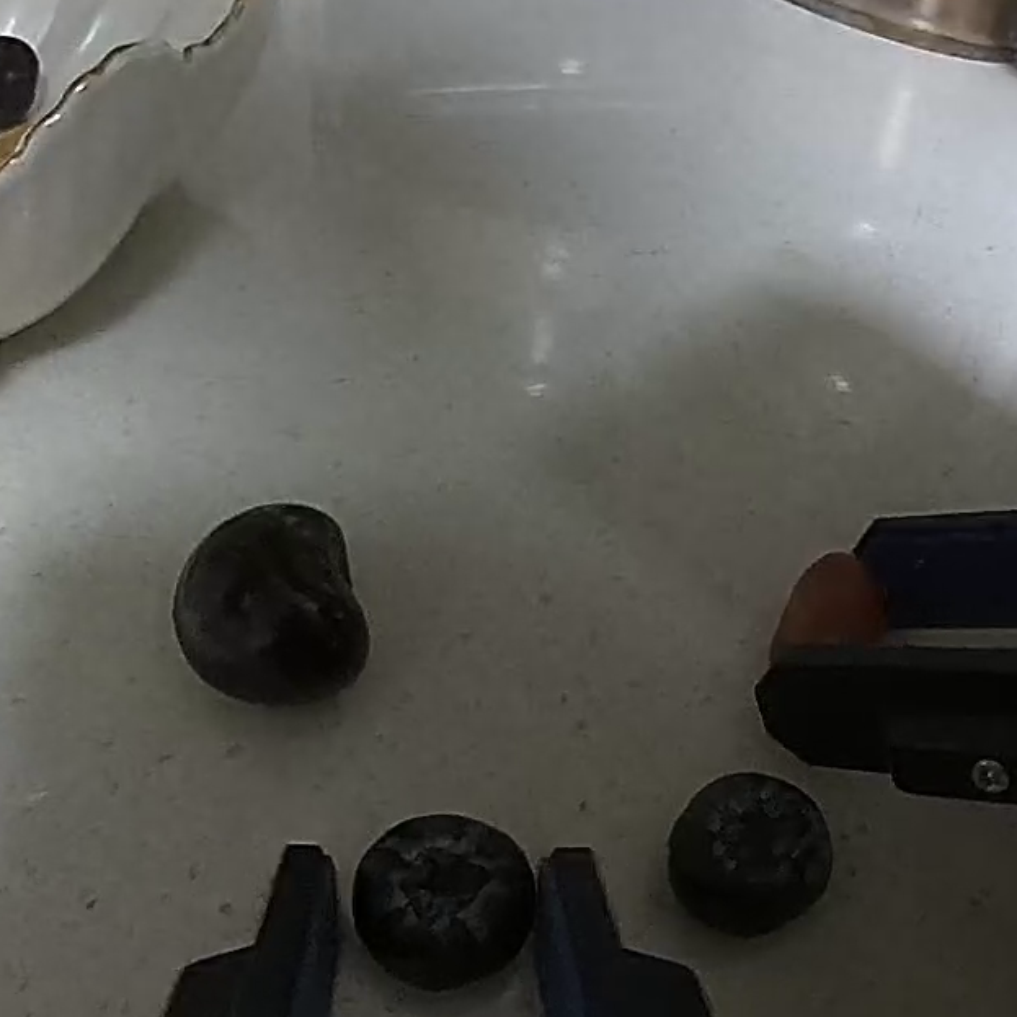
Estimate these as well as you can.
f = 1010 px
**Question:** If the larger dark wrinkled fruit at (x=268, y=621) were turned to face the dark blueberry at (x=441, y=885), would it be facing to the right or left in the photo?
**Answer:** Right

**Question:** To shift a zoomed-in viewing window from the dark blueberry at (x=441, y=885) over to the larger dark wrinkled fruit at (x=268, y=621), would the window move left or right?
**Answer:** Left

